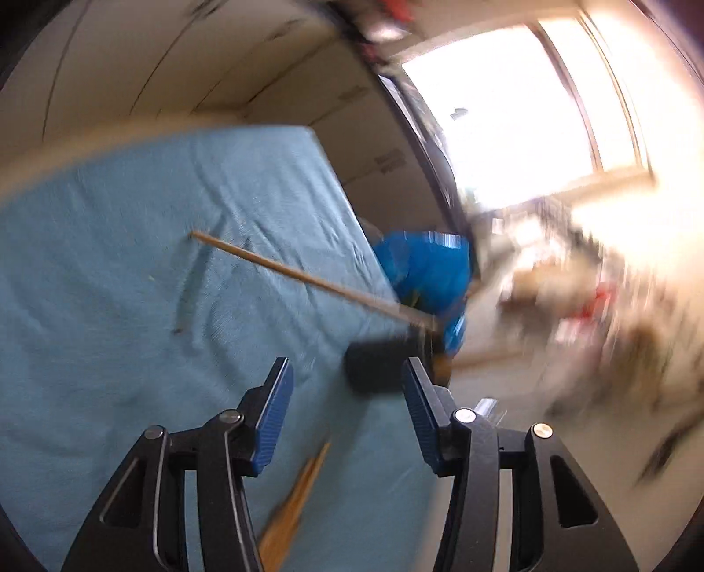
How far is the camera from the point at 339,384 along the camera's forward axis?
0.893 feet

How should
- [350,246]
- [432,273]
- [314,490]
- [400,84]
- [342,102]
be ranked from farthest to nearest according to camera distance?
1. [400,84]
2. [342,102]
3. [432,273]
4. [350,246]
5. [314,490]

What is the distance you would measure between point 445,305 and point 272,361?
0.655 m

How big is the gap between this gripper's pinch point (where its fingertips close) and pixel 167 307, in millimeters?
116

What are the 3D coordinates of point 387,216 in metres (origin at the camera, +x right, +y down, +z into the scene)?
(0.190, -0.393, 1.317)

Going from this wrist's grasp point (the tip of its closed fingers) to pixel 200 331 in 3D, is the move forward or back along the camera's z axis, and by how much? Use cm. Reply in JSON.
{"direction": "forward", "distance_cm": 2.7}

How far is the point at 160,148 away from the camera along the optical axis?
0.474 feet

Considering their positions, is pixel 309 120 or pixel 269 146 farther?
pixel 309 120

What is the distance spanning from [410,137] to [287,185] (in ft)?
3.437

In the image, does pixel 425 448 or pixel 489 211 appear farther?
pixel 489 211

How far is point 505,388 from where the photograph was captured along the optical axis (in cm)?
69.2

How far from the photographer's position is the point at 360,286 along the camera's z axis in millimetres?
365

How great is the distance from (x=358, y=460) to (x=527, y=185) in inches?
75.52

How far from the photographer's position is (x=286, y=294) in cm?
24.0

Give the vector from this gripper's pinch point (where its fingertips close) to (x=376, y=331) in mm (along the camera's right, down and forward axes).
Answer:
(37, 16, 242)

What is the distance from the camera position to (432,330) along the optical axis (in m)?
0.262

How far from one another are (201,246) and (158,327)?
0.222 ft

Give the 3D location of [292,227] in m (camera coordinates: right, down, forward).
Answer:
(-0.059, -0.069, 0.269)

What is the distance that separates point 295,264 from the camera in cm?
26.1

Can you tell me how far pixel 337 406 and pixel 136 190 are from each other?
0.852 ft

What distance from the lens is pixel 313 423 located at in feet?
0.734

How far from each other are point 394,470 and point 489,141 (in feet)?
6.218

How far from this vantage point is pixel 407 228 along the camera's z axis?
1318 millimetres

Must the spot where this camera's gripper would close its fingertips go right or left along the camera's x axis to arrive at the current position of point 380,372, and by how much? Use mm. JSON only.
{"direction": "right", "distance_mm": 32}

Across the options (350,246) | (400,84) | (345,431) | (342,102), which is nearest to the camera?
(345,431)

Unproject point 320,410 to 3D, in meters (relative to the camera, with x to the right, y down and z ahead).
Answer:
(-0.028, 0.108, 0.237)

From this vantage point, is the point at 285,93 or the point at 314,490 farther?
the point at 285,93
